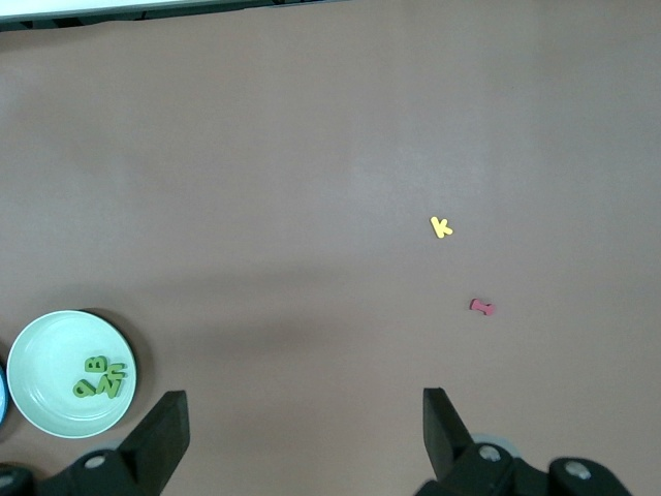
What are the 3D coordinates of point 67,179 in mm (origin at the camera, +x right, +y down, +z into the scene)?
(-410, -109, 612)

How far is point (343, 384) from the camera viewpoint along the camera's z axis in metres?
0.62

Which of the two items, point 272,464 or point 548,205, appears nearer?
point 548,205

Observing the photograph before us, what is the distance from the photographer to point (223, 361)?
24.51 inches

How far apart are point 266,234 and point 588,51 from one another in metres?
0.54

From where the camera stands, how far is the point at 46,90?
1.983 feet

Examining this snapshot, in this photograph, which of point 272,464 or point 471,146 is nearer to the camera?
point 471,146

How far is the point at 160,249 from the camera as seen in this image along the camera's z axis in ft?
2.02

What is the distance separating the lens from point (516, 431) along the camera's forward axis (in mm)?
615

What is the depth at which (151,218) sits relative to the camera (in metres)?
0.61

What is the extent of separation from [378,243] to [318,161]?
0.497 ft

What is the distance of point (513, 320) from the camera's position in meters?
0.60

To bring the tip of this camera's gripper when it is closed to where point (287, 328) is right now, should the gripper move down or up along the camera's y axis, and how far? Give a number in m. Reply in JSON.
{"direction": "down", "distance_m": 0.061}

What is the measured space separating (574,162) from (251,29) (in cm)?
51.8

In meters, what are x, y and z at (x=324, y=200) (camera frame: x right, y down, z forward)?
(-0.012, -0.073, 0.601)

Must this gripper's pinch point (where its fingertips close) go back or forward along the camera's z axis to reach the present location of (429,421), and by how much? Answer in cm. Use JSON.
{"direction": "back", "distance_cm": 2.2}

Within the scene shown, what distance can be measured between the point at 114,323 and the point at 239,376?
21.4 cm

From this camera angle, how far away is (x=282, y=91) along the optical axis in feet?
1.95

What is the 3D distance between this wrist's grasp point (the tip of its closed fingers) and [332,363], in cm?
46.8

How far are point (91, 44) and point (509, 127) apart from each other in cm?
63.9

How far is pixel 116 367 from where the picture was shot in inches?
24.23

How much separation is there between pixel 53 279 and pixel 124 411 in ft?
0.77

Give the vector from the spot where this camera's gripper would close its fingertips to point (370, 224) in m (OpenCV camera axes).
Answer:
(0.067, -0.097, 0.438)

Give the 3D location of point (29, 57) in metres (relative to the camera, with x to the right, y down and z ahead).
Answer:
(-0.460, -0.292, 0.602)

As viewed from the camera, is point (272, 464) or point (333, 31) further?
point (272, 464)
